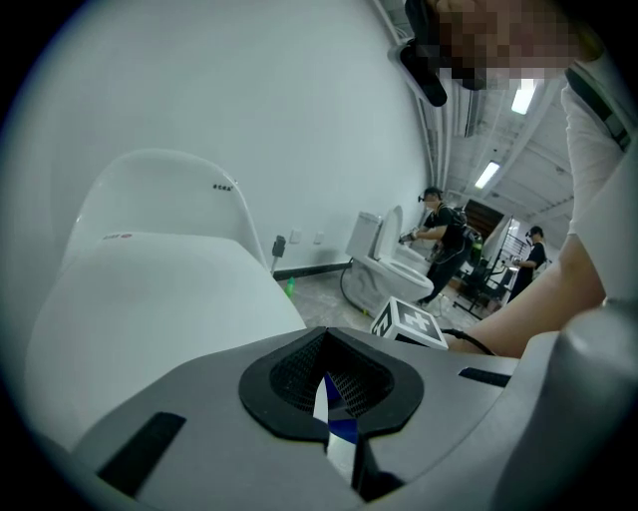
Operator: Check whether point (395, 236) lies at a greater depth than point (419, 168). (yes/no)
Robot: No
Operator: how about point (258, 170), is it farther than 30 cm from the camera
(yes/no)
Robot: Yes
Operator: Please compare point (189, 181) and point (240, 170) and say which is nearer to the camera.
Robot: Point (189, 181)
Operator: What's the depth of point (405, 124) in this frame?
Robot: Roughly 149.3 cm
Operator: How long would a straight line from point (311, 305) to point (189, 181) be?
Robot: Roughly 91.5 cm
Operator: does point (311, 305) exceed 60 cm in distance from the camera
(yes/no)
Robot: Yes
